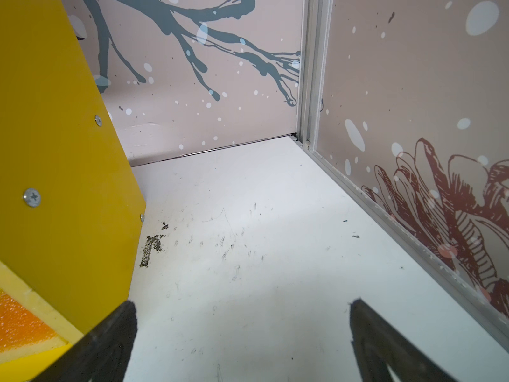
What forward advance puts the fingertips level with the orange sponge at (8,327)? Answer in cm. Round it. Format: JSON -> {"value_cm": 5}
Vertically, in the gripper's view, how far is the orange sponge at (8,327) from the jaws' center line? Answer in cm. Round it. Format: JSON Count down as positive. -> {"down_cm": 9}
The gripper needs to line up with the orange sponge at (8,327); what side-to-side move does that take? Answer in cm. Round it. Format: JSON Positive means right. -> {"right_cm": -20}
